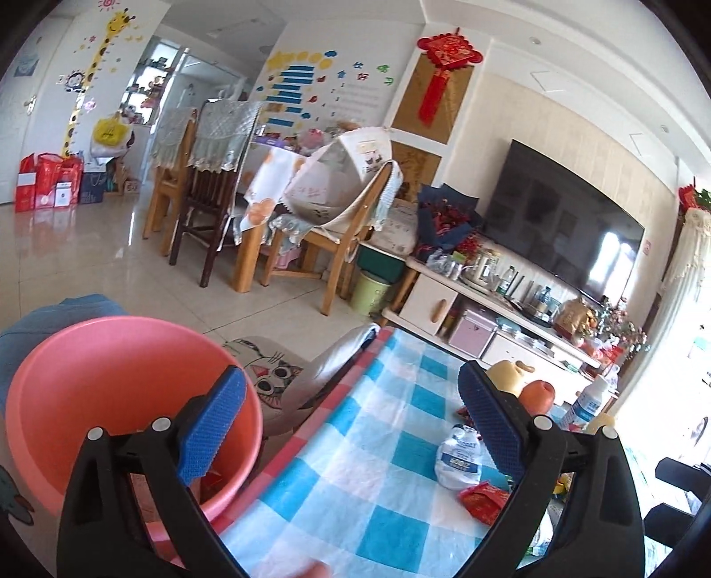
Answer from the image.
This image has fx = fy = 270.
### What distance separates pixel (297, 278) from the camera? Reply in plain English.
1.84m.

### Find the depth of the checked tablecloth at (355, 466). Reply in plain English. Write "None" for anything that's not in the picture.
The depth is 0.22m.

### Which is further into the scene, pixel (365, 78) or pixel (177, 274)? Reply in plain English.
Pixel (365, 78) is farther.

